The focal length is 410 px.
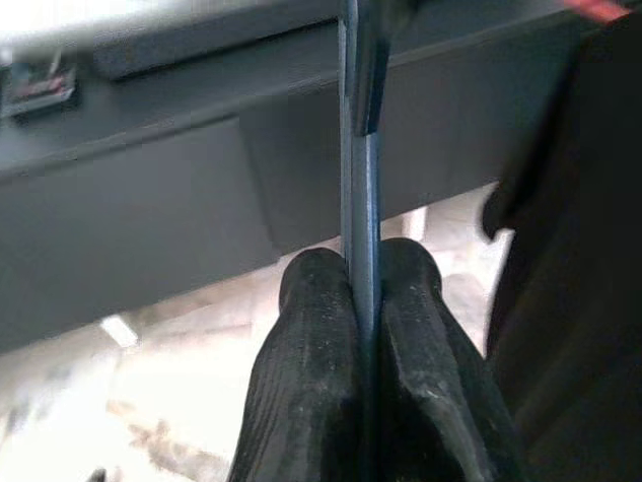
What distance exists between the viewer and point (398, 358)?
61 millimetres

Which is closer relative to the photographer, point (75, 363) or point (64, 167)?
point (64, 167)

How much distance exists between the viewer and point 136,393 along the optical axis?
922 millimetres

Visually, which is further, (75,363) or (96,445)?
(75,363)

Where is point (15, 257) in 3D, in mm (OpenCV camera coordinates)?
(-440, 23, 599)

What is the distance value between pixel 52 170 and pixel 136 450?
23.89 inches

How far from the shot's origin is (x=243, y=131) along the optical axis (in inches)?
22.49

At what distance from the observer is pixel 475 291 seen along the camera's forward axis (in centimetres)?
97.0

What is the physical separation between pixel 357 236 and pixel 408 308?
0.056 ft

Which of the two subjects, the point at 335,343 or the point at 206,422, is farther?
the point at 206,422

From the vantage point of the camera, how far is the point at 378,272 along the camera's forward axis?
0.248 ft

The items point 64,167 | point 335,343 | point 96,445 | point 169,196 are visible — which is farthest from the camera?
point 96,445

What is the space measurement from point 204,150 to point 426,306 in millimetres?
551

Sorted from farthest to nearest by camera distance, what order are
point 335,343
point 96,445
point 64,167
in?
point 96,445, point 64,167, point 335,343

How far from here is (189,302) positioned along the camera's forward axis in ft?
3.473

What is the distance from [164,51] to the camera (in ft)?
1.984

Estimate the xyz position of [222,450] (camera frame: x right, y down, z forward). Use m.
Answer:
(-0.196, 0.419, 0.827)

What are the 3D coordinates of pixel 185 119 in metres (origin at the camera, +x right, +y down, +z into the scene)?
(-0.180, -0.162, 0.552)

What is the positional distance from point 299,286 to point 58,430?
1066 mm

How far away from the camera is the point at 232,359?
3.098 feet

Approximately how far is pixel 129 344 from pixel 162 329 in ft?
0.278

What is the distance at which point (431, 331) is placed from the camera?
0.209 feet

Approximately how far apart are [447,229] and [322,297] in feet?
3.556
